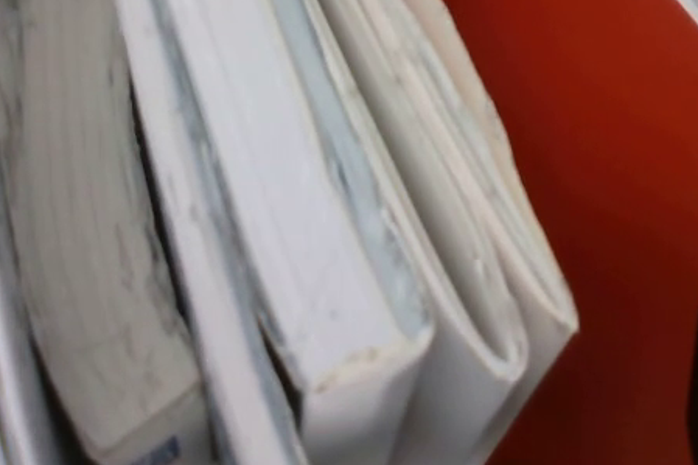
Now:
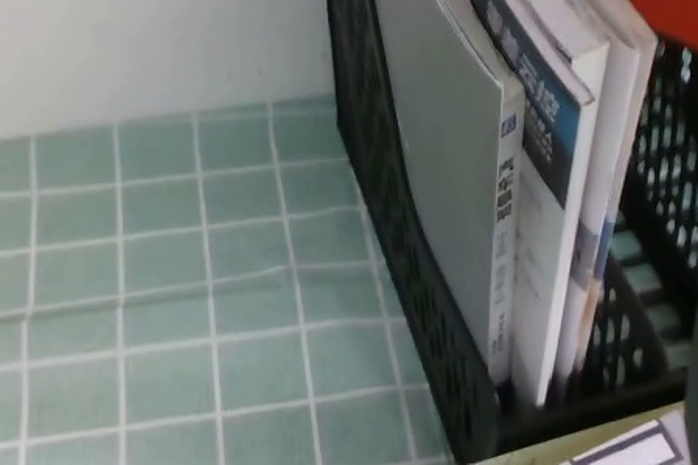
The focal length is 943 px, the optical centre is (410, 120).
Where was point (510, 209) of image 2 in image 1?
out of view
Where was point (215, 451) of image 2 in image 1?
out of view
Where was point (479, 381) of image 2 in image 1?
out of view
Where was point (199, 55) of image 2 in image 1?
out of view
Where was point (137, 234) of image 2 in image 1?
out of view
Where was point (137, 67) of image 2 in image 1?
out of view
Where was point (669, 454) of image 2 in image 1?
out of view
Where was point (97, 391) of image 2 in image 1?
out of view
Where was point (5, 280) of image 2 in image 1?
out of view
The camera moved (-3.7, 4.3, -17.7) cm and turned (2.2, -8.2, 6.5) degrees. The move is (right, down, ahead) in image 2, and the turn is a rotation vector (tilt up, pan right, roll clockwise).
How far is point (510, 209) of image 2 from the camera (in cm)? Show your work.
In image 1: out of view, so can't triangulate
Depth by eye ≈ 33.9 cm
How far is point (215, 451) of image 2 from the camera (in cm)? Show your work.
In image 1: out of view, so can't triangulate
Depth by eye ≈ 48.6 cm
